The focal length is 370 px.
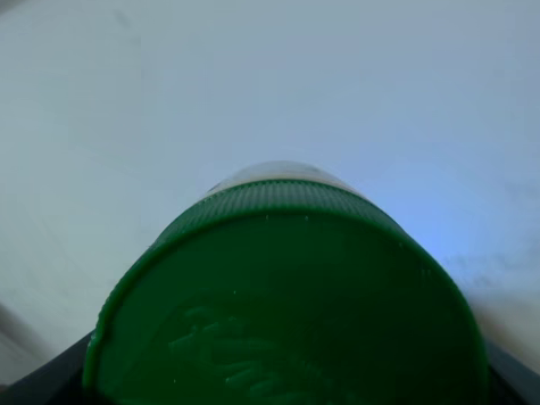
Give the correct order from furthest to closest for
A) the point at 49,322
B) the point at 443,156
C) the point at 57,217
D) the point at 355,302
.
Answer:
the point at 49,322 → the point at 57,217 → the point at 443,156 → the point at 355,302

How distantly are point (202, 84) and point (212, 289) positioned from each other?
17.6 cm

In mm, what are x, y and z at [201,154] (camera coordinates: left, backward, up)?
(42, -232, 30)

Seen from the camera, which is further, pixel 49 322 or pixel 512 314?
pixel 49 322

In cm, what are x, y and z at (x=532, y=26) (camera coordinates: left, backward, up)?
(-11.1, -15.0, 7.4)

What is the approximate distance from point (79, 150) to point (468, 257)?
0.264 meters

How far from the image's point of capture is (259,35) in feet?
0.625

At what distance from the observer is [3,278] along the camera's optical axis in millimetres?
373

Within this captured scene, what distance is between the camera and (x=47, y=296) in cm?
36.2

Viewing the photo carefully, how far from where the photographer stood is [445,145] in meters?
0.181

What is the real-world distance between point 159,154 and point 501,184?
0.656 feet

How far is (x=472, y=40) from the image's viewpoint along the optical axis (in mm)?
159

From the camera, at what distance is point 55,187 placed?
29.1 cm

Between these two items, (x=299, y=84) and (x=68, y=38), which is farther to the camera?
(x=68, y=38)

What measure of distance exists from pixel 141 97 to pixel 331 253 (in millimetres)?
206

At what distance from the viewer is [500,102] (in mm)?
165

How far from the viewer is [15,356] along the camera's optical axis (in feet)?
1.453

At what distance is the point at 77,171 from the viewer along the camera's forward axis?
10.83 inches

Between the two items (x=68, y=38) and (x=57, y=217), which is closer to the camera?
(x=68, y=38)

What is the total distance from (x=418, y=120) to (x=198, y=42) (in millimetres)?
125

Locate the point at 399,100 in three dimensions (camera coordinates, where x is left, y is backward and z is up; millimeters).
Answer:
(-64, -180, 50)

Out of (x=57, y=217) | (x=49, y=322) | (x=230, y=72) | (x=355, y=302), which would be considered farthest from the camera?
(x=49, y=322)
